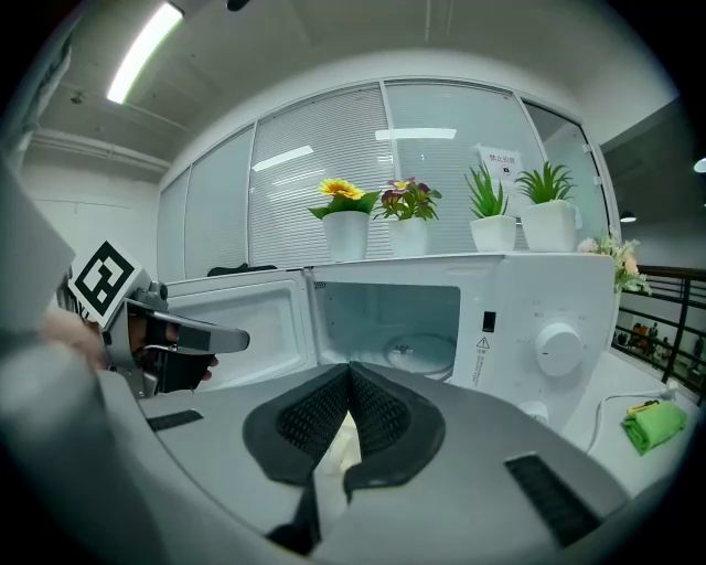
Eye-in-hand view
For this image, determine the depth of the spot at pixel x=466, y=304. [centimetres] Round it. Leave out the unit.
16
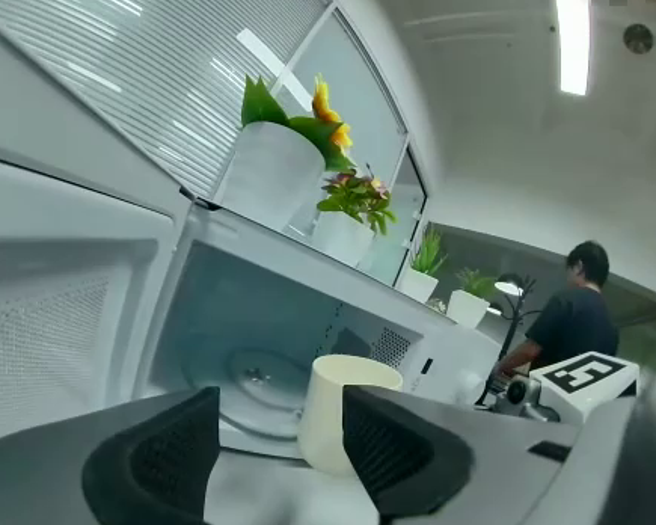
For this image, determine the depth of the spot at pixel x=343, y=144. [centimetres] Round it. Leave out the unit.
25
